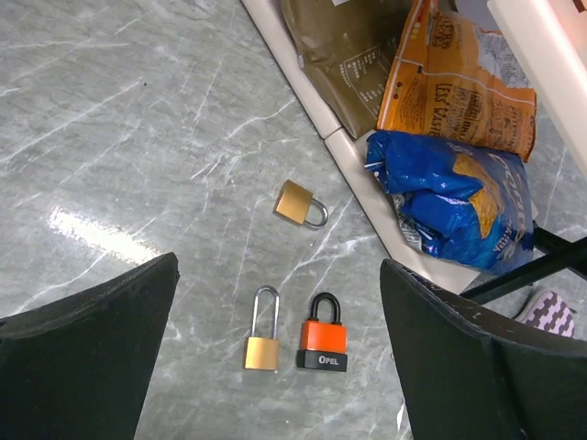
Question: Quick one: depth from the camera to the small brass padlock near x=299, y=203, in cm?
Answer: 36 cm

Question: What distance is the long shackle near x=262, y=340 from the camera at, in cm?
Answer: 31 cm

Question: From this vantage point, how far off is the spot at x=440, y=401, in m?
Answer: 0.09 m

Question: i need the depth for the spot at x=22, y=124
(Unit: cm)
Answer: 28 cm

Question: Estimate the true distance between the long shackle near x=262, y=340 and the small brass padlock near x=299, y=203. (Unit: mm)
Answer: 134 mm

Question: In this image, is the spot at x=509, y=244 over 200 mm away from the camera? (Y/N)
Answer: Y

